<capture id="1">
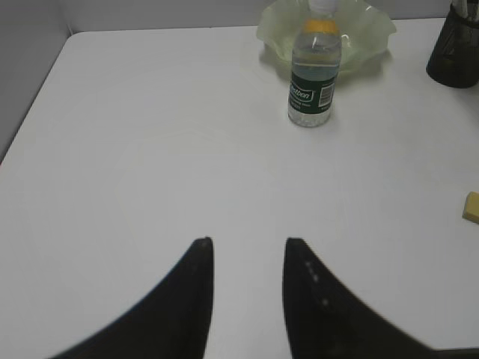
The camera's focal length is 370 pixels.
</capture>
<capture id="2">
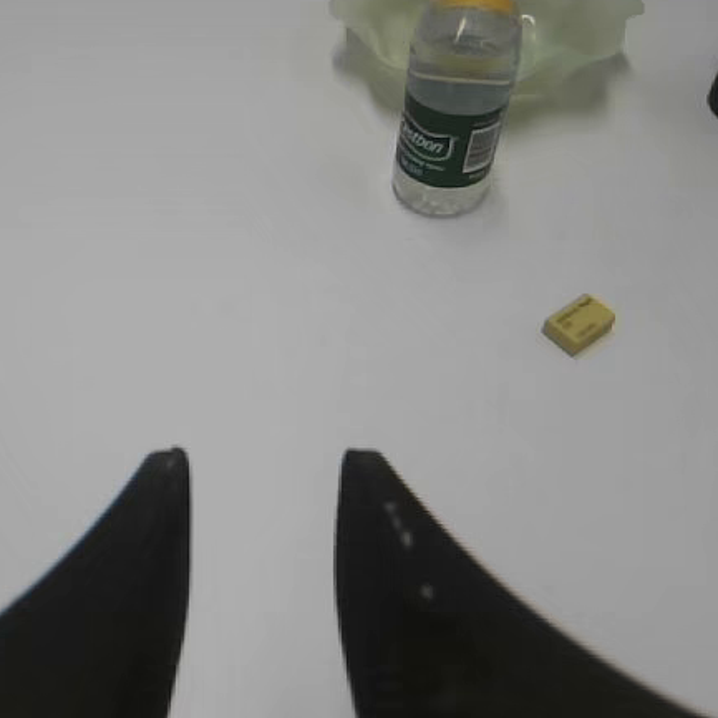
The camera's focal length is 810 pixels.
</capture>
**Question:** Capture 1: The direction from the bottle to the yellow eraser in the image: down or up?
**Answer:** down

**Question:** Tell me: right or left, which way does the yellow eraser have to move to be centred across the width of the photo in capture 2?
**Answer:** left

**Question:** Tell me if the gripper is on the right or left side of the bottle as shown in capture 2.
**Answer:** left

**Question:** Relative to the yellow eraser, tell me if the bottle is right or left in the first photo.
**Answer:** left

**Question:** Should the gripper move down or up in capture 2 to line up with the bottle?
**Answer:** up

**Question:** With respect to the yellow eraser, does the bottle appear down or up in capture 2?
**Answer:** up

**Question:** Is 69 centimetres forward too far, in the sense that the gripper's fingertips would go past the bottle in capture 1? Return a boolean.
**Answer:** true

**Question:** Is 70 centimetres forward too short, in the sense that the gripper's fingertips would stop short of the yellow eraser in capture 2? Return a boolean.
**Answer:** false

